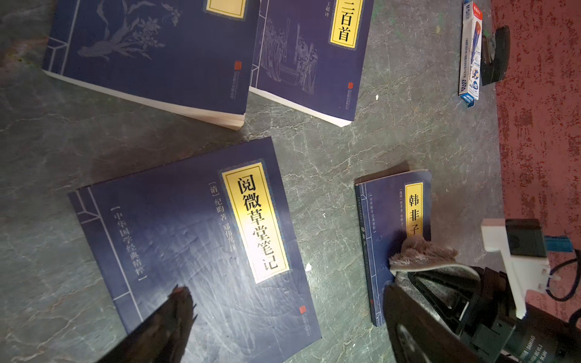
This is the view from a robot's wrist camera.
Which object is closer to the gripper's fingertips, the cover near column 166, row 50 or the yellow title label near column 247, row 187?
yellow title label

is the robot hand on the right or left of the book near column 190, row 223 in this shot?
right

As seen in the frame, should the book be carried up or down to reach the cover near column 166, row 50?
up

